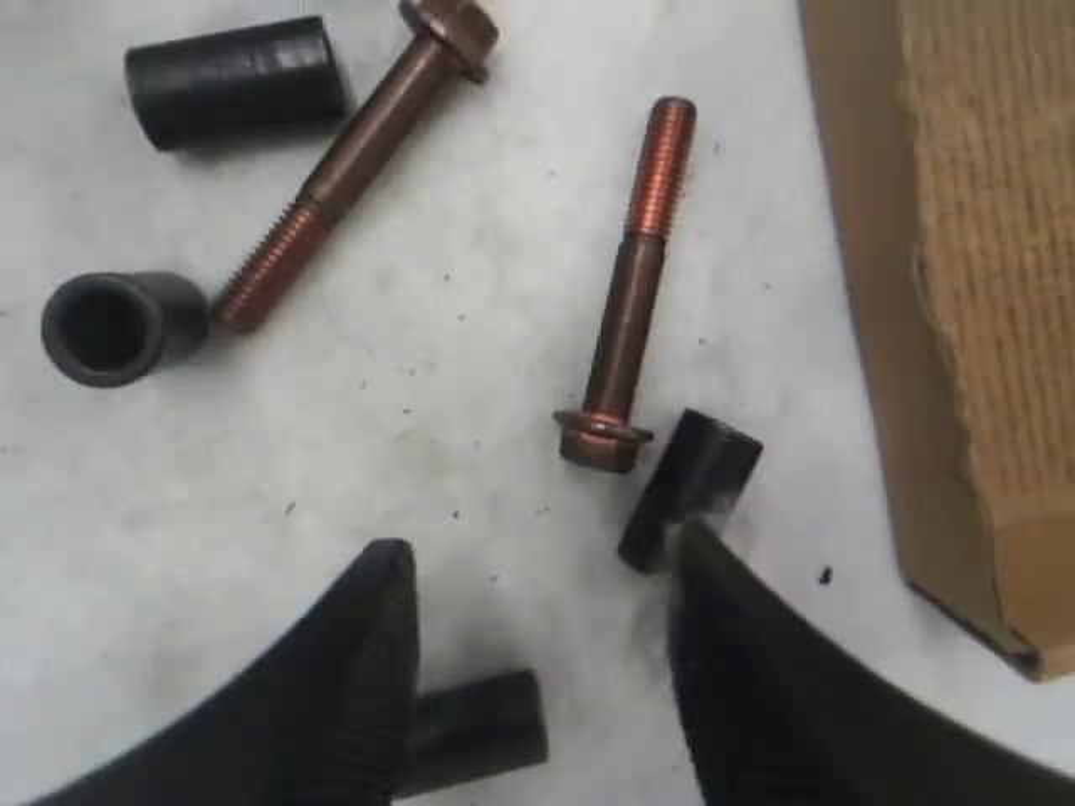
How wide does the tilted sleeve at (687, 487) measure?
1.8 centimetres
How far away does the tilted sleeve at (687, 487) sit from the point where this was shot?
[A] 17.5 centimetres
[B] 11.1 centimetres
A
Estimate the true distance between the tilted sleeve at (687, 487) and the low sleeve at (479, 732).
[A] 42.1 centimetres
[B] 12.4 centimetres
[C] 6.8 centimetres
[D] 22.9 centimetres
C
